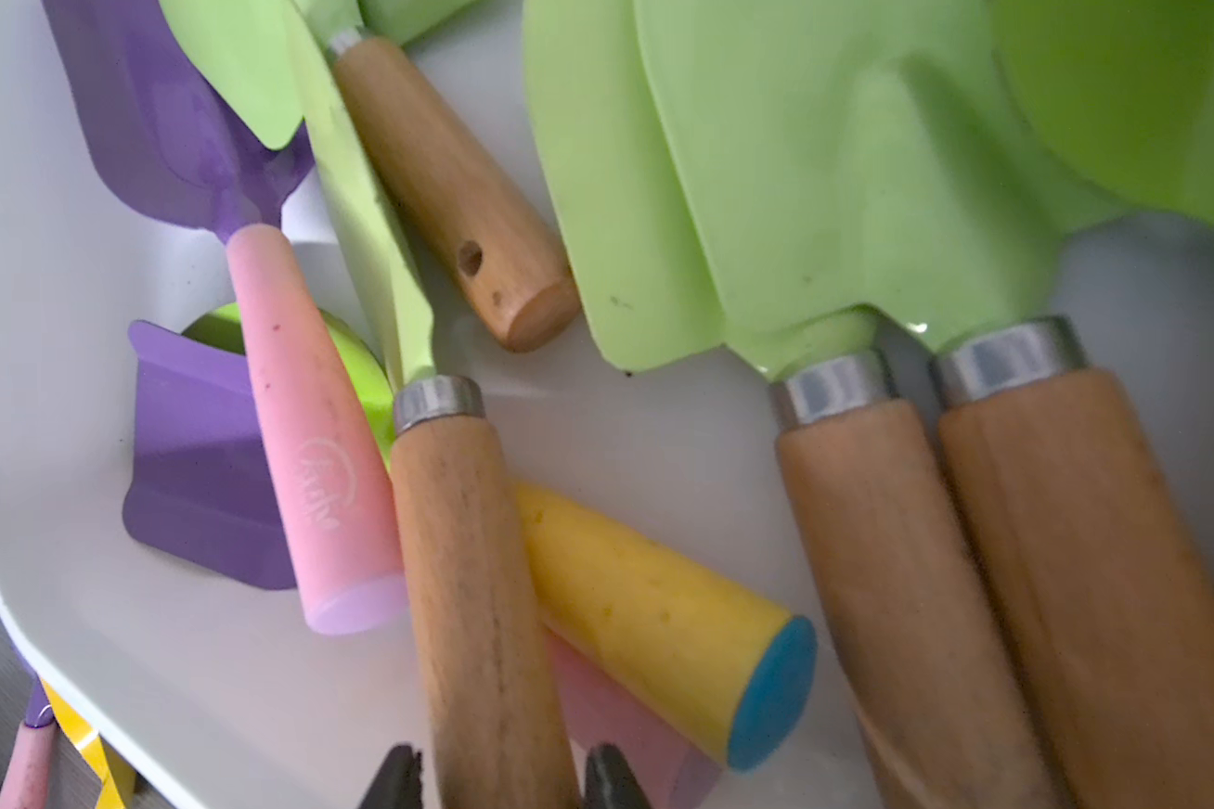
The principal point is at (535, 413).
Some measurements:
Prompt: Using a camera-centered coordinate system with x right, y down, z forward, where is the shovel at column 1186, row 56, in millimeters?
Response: (83, -42, 76)

